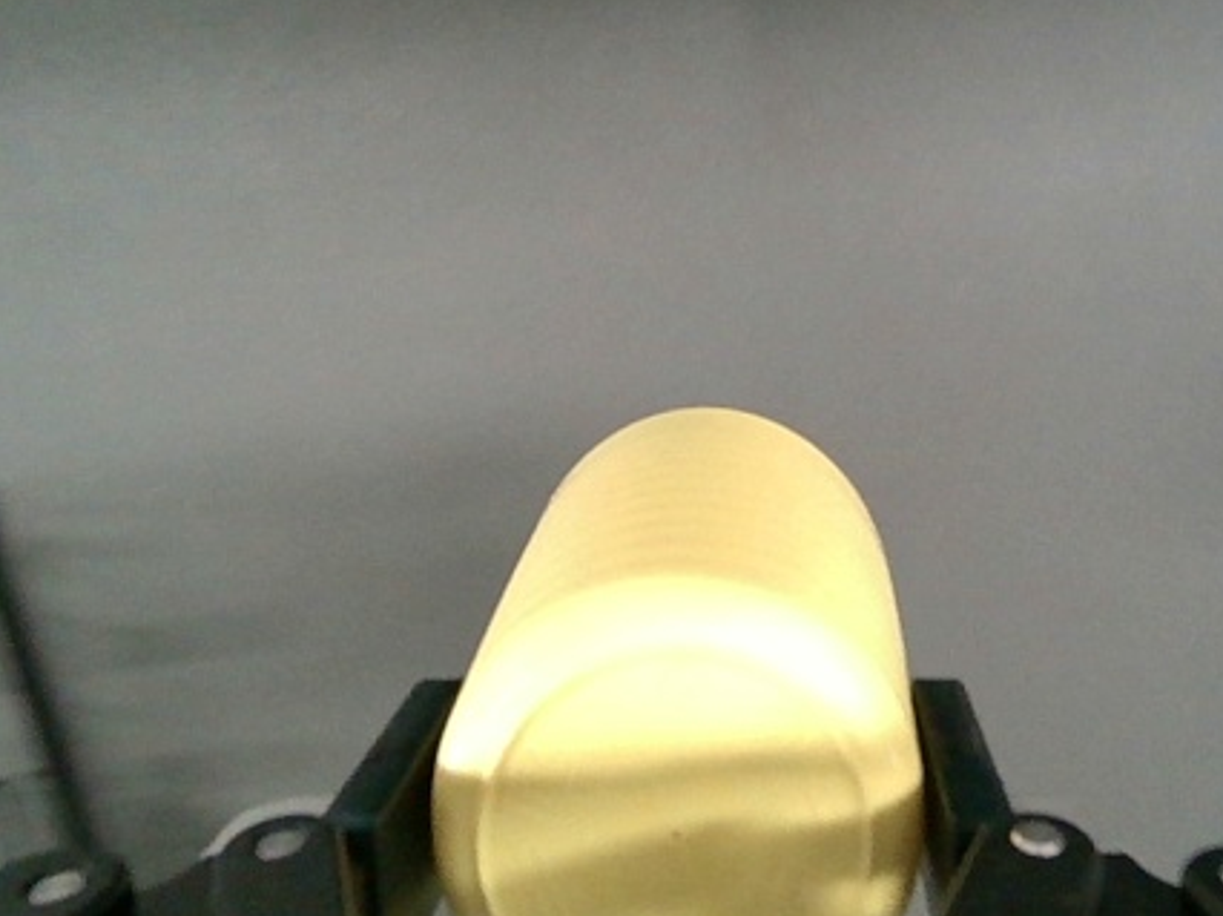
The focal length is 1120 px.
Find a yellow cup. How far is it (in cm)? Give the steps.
Position in the image: (678, 822)
Edges: (449, 723), (911, 723)
Size in the image = 911 - 449 = 462 px
Real size ≈ 5.5 cm
Depth = focal length · real size / size in the image = 1120 · 5.5 / 462 = 13.3 cm
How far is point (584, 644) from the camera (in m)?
0.13
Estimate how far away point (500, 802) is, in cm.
12.9
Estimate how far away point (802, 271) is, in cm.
47.4
